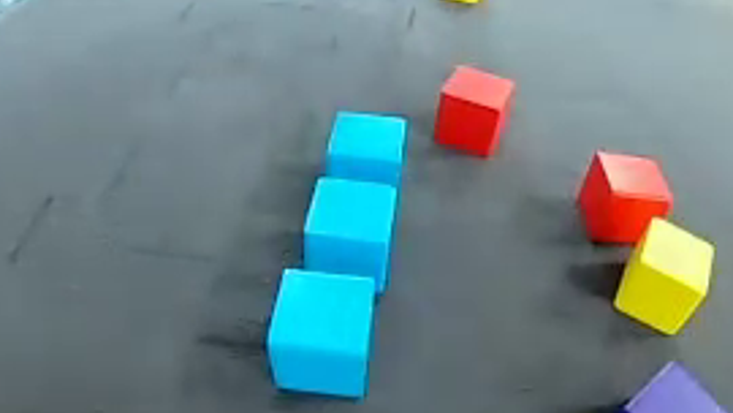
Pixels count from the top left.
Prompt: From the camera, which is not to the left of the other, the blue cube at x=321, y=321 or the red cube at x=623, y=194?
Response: the red cube

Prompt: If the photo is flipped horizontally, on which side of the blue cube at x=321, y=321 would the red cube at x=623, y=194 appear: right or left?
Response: left

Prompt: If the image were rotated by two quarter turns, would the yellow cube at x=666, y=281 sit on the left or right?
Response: left

